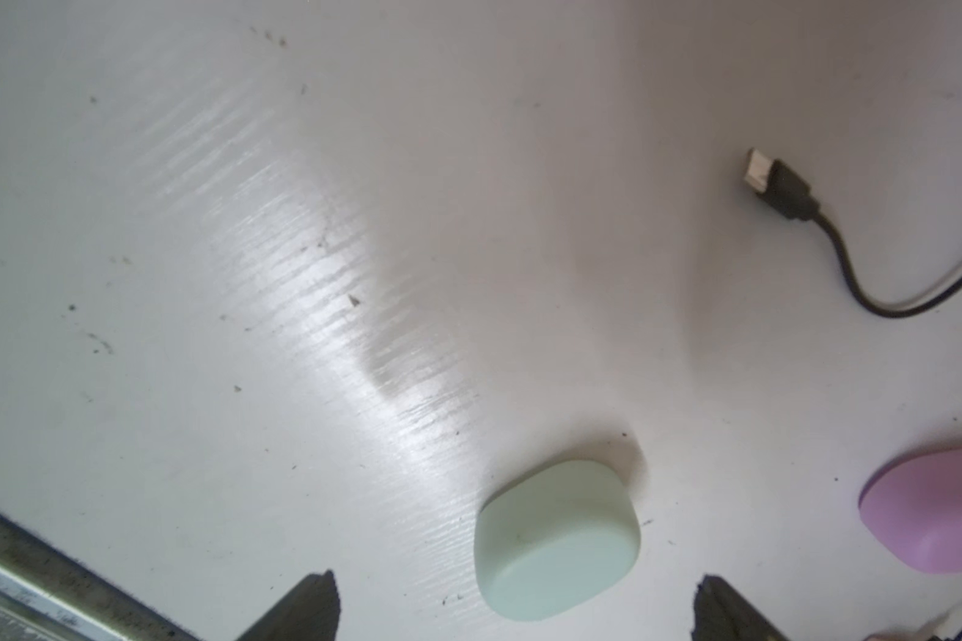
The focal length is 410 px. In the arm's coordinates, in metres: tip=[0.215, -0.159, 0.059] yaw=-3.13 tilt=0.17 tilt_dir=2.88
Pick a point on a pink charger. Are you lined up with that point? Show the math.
Pink charger: pixel (958, 510)
Spot straight below the gripper: (490, 447)
Gap right in the picture ≈ 0.164 m
Gap up in the picture ≈ -0.024 m
Picture right, in the arm's axes = (cos(yaw), sin(yaw)) = (cos(-3.13), sin(-3.13)) = (-1.000, -0.012)
Picture up, in the arm's axes = (-sin(yaw), cos(yaw)) = (0.012, -1.000)
Move = gap right · picture right + gap up · picture up = 0.164 · (-1.000, -0.012) + (-0.024) · (0.012, -1.000) = (-0.164, 0.022) m
New position = tip + move = (0.215, -0.159) + (-0.164, 0.022) = (0.051, -0.137) m
Length of the move = √((-0.164)² + 0.022²) = 0.165 m
Lined up (within 0.02 m)? 0.165 ≥ 0.02, so no
